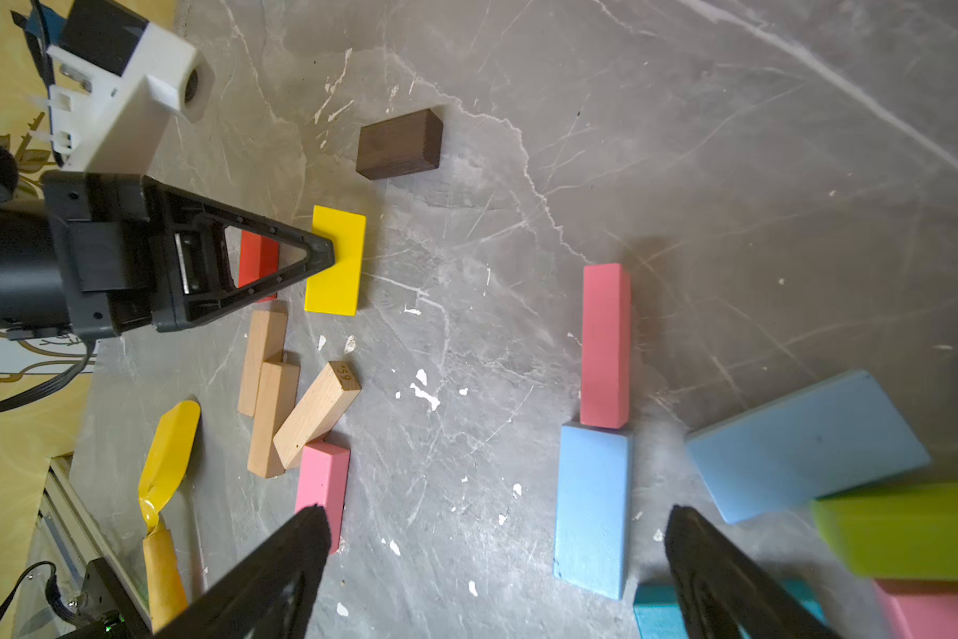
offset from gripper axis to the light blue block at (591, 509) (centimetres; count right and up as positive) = 4, -4
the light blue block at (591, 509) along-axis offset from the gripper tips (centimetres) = 4
